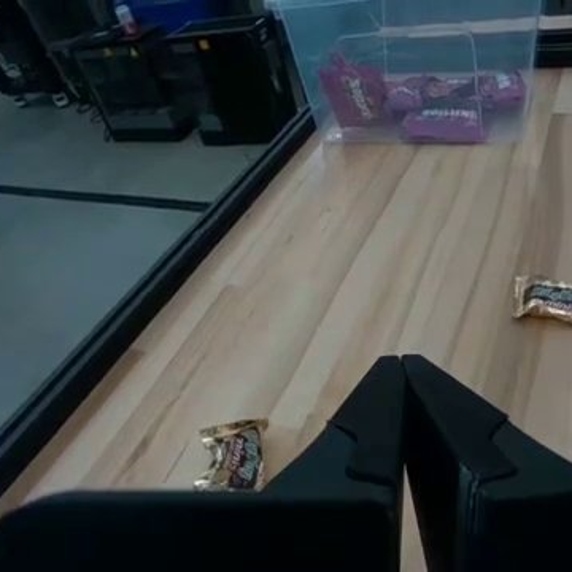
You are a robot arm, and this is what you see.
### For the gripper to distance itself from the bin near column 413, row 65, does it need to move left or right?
left

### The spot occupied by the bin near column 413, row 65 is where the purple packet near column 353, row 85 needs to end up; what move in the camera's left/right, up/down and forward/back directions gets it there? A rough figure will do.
right by 5 centimetres, up by 0 centimetres and back by 3 centimetres

